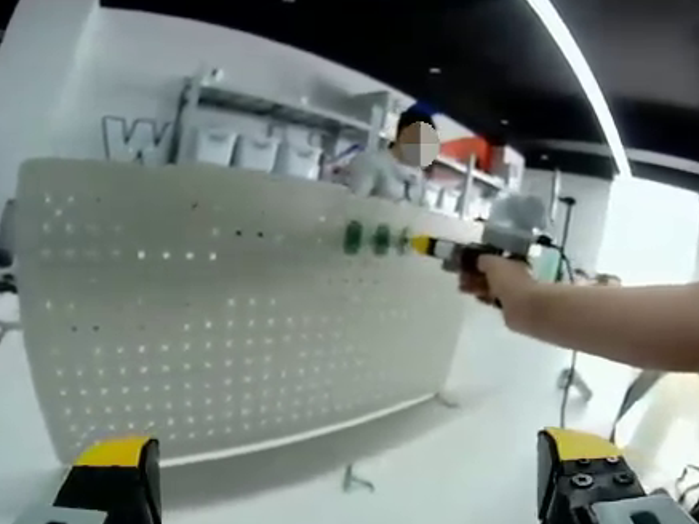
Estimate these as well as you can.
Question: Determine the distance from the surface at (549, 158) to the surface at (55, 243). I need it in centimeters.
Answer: ~614.4 centimeters

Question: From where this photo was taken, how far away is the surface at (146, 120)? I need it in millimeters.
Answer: ~2148 millimeters

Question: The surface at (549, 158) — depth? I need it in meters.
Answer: ~4.850 meters

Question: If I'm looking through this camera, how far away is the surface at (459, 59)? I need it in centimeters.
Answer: ~270.9 centimeters

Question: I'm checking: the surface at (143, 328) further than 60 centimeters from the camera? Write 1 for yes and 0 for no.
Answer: 0

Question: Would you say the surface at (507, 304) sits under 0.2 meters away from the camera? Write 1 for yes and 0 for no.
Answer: 0

